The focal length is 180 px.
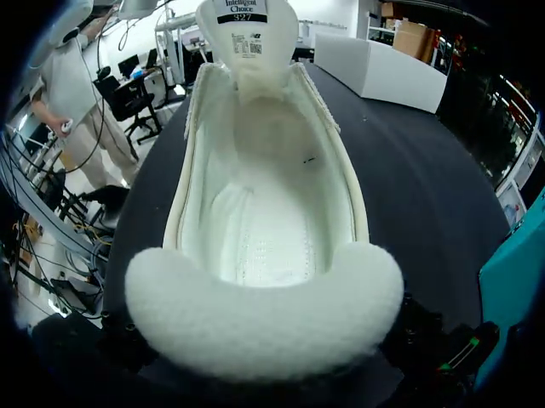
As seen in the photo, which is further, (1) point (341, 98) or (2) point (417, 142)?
(1) point (341, 98)

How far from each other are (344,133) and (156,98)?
2.333m

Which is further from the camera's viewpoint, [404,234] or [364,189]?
[364,189]

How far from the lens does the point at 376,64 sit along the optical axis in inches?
9.85

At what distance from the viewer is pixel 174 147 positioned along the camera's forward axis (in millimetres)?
219

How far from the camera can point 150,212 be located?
15.5cm

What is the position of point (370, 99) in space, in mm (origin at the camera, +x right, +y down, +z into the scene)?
(225, -231, 324)

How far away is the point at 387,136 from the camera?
23.0 centimetres

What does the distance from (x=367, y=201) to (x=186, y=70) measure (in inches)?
89.62

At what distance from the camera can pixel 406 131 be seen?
0.248 meters

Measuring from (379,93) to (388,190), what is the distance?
305mm

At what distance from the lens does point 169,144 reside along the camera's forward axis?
0.739ft

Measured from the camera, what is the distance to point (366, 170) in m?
0.182

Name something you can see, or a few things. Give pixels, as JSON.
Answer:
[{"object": "tongue", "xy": [248, 35]}]

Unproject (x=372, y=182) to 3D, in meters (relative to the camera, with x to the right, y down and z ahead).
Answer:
(0.107, -0.019, 0.172)

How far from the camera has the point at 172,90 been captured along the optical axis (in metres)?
1.395

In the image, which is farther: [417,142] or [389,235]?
[417,142]

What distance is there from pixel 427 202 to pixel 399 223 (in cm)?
6.5
